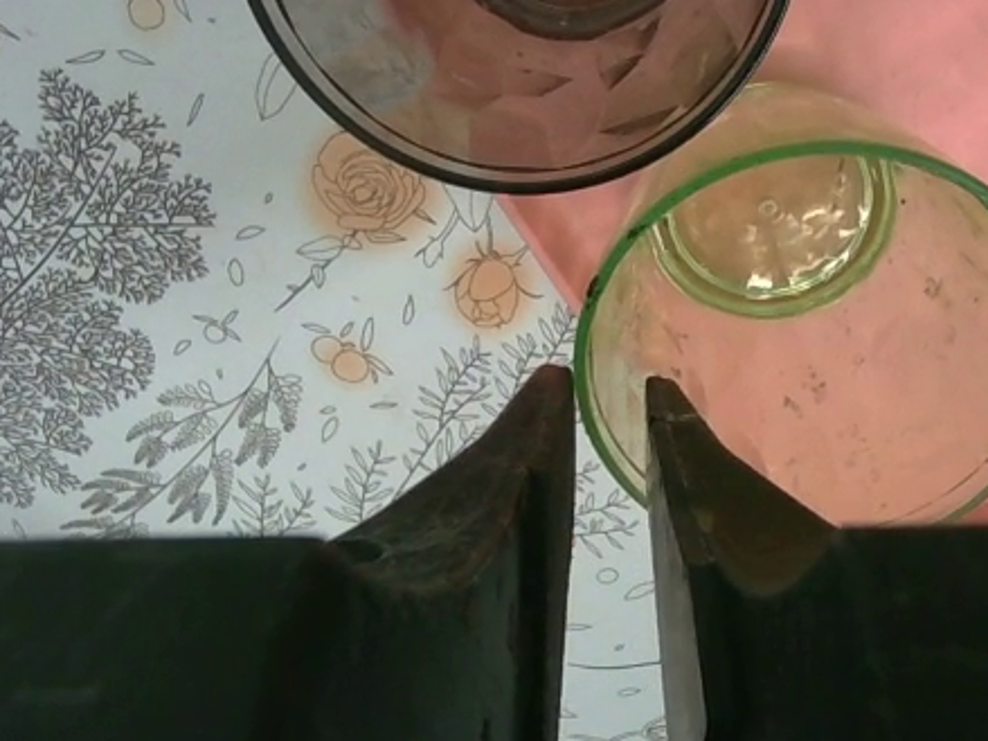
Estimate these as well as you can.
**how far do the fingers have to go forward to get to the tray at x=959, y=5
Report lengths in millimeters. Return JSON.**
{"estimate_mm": 81}

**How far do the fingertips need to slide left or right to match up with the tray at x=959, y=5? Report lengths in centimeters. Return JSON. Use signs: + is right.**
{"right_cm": 7.3}

